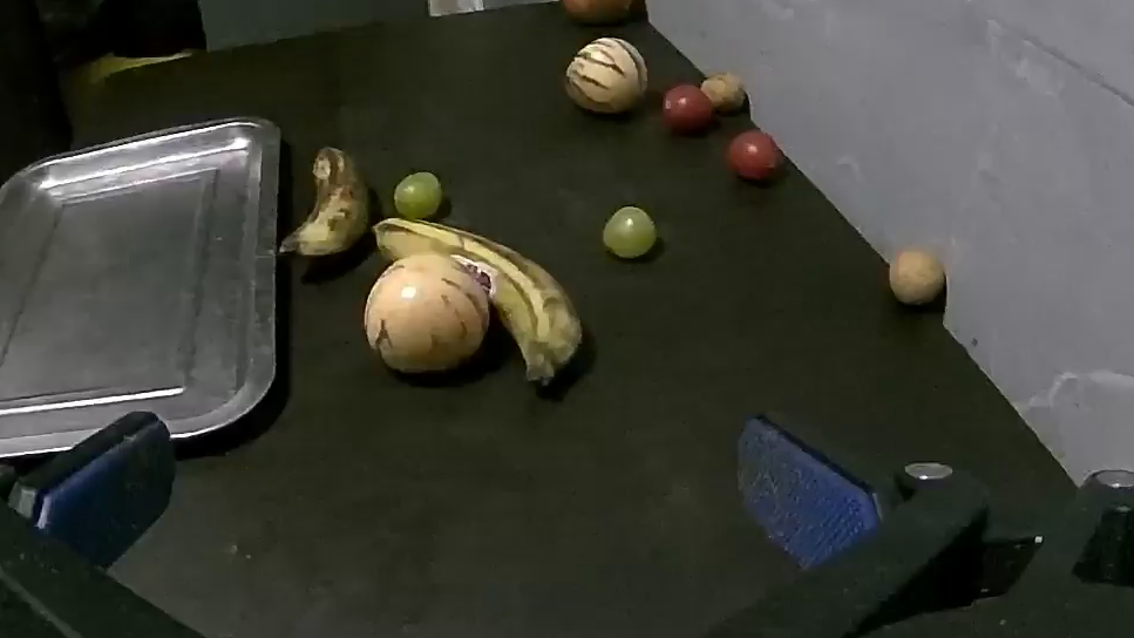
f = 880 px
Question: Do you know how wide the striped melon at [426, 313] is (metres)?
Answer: 0.05m

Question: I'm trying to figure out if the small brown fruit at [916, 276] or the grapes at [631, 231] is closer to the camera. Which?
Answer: the small brown fruit

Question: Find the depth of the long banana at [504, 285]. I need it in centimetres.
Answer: 38cm

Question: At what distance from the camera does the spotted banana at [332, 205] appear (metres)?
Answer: 0.46m

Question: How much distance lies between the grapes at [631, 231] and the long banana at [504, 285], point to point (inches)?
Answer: 3in

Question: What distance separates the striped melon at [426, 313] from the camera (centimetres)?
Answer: 36cm

